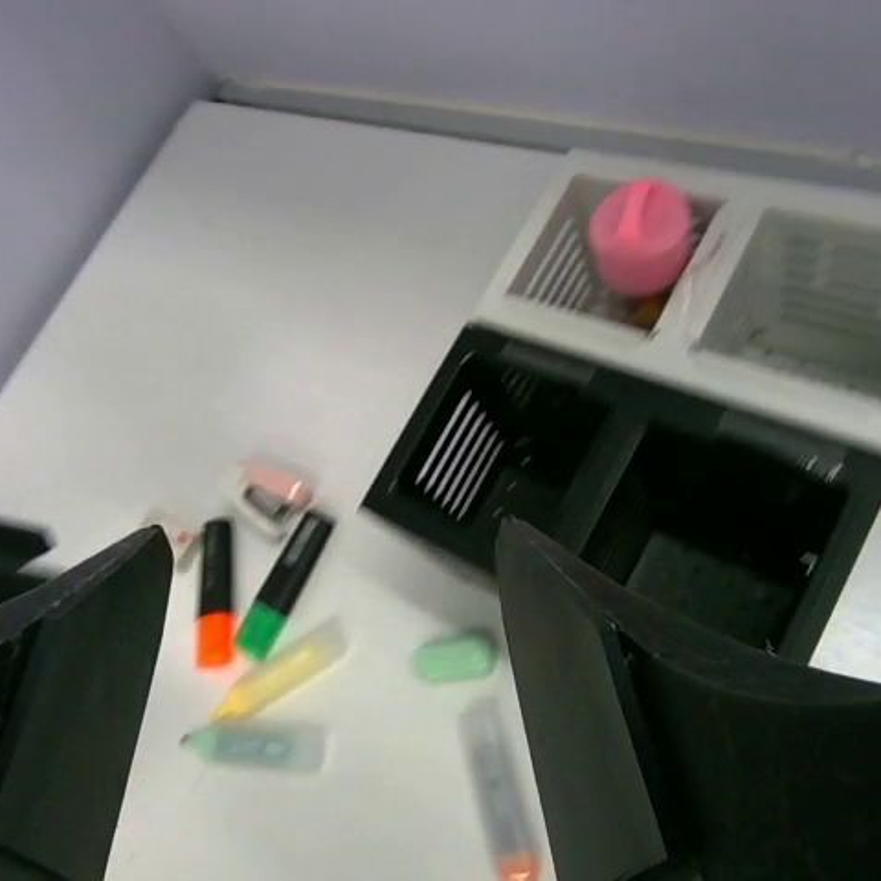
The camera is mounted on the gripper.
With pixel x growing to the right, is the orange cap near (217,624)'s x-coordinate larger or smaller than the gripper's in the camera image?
Smaller.

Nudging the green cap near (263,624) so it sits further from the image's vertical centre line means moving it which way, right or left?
Left.

